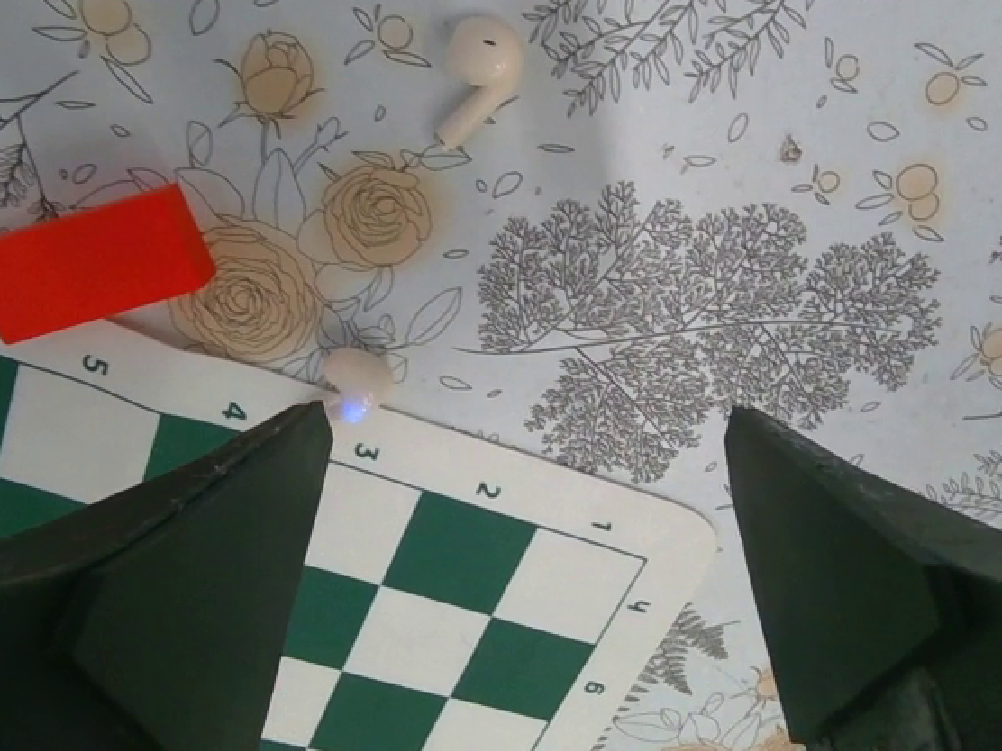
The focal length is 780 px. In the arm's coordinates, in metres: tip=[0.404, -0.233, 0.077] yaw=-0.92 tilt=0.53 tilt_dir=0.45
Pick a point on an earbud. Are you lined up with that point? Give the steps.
Earbud: at (485, 56)
Going straight down, the gripper lands at: (500, 314)
Gap right in the picture: about -0.003 m
Gap up in the picture: about 0.066 m
Picture right, in the arm's axes = (cos(yaw), sin(yaw)) = (cos(-0.92), sin(-0.92)) = (0.606, -0.796)
Picture up, in the arm's axes = (-sin(yaw), cos(yaw)) = (0.796, 0.606)
Move = gap right * picture right + gap up * picture up = -0.003 * (0.606, -0.796) + 0.066 * (0.796, 0.606) = (0.051, 0.042) m
New position = tip + move = (0.404, -0.233) + (0.051, 0.042) = (0.455, -0.191) m
Distance to move = sqrt(0.051^2 + 0.042^2) = 0.066 m
Lined up (within 0.02 m)? 0.066 >= 0.02, so no
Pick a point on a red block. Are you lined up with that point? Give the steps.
Red block: at (114, 256)
Going straight down, the gripper lands at: (500, 314)
Gap right in the picture: about -0.090 m
Gap up in the picture: about 0.022 m
Picture right, in the arm's axes = (cos(yaw), sin(yaw)) = (cos(-0.92), sin(-0.92)) = (0.606, -0.796)
Picture up, in the arm's axes = (-sin(yaw), cos(yaw)) = (0.796, 0.606)
Move = gap right * picture right + gap up * picture up = -0.090 * (0.606, -0.796) + 0.022 * (0.796, 0.606) = (-0.037, 0.085) m
New position = tip + move = (0.404, -0.233) + (-0.037, 0.085) = (0.367, -0.148) m
Distance to move = sqrt((-0.037)^2 + 0.085^2) = 0.093 m
Lined up (within 0.02 m)? 0.093 >= 0.02, so no
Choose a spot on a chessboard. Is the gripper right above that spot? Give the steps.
Chessboard: at (501, 571)
Going straight down, the gripper lands at: (500, 314)
Gap right in the picture: about -0.001 m
Gap up in the picture: about -0.085 m
Picture right, in the arm's axes = (cos(yaw), sin(yaw)) = (cos(-0.92), sin(-0.92)) = (0.606, -0.796)
Picture up, in the arm's axes = (-sin(yaw), cos(yaw)) = (0.796, 0.606)
Move = gap right * picture right + gap up * picture up = -0.001 * (0.606, -0.796) + (-0.085) * (0.796, 0.606) = (-0.068, -0.051) m
New position = tip + move = (0.404, -0.233) + (-0.068, -0.051) = (0.336, -0.284) m
Distance to move = sqrt((-0.068)^2 + (-0.051)^2) = 0.085 m
Lined up (within 0.02 m)? 0.085 >= 0.02, so no
